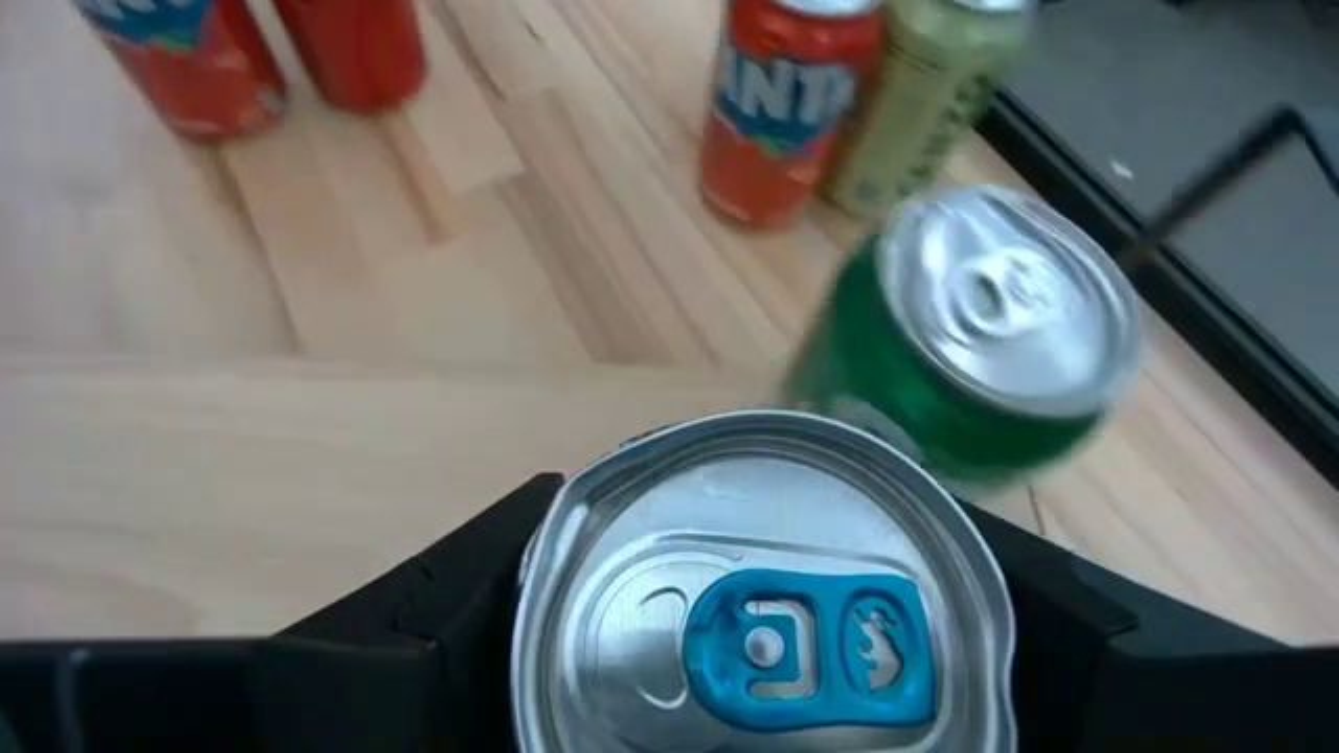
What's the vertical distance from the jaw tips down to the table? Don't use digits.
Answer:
Seventeen centimetres
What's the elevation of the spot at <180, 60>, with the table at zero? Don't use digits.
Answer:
Five centimetres
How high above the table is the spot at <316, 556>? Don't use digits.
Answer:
Five centimetres
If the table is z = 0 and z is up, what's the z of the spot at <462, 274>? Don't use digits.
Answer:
Zero centimetres
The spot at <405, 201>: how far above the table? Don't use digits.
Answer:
Zero centimetres
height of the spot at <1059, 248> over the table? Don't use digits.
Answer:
Seventeen centimetres
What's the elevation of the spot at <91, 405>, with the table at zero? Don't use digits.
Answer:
Five centimetres
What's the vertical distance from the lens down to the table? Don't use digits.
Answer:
Twenty-eight centimetres
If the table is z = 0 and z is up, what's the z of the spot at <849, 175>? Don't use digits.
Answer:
Three centimetres
